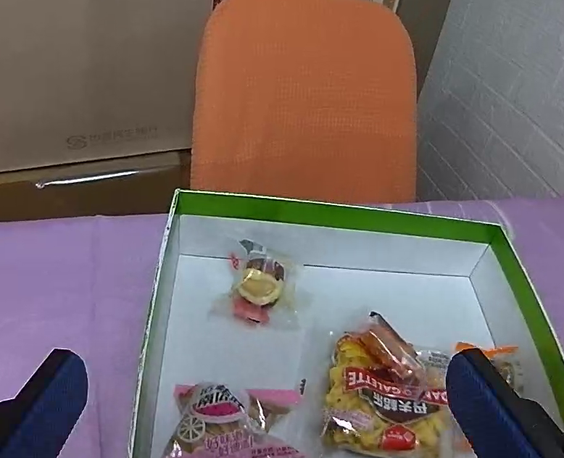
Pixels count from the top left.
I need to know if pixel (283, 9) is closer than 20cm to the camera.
no
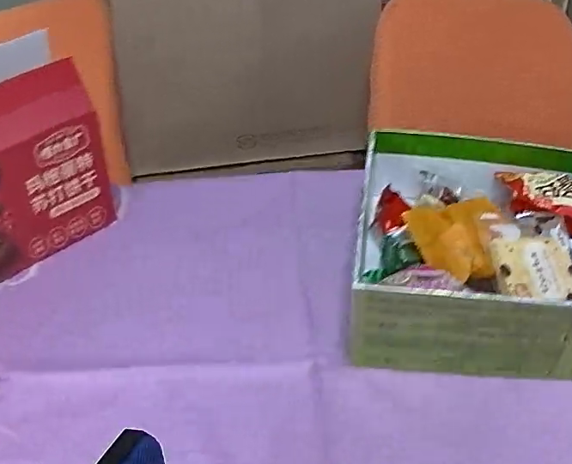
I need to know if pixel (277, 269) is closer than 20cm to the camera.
no
